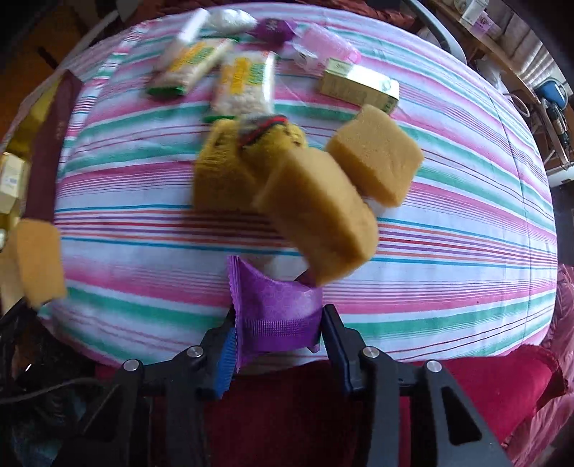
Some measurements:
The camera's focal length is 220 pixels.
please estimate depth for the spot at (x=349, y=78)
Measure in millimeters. 142 millimeters
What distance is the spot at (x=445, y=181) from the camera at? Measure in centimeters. 15.9 centimeters
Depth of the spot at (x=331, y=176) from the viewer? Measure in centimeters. 8.6 centimeters
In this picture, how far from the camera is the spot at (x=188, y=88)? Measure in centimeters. 15.0 centimeters
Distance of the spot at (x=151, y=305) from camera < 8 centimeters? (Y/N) N
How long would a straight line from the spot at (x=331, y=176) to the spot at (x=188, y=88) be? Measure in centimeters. 17.3 centimeters
